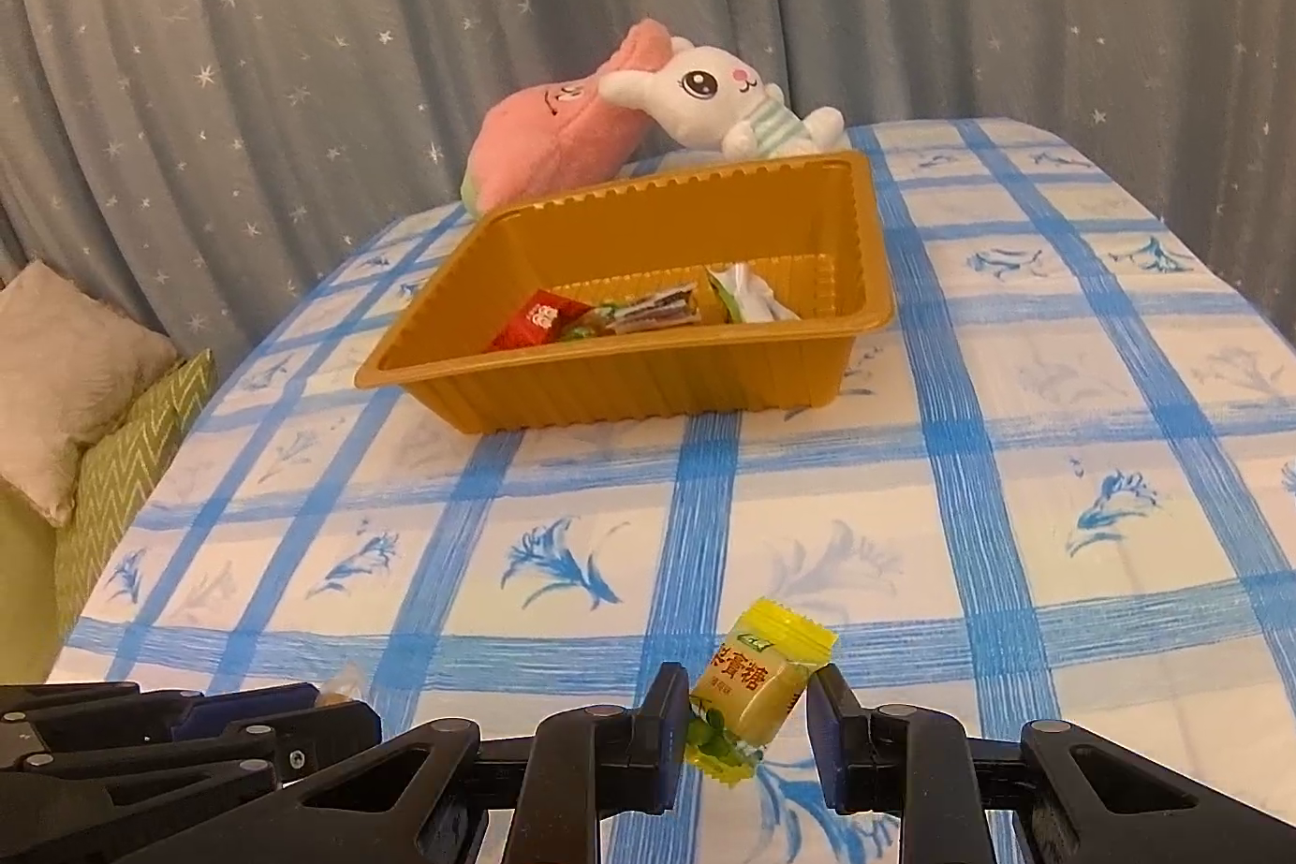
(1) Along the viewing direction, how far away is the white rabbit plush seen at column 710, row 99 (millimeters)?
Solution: 473
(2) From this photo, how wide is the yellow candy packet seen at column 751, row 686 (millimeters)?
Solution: 20
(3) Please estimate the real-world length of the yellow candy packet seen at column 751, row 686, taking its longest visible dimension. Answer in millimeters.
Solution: 38
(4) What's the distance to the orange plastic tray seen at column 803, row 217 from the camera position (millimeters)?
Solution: 426
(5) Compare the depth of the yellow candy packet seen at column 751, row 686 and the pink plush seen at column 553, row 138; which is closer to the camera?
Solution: yellow candy packet
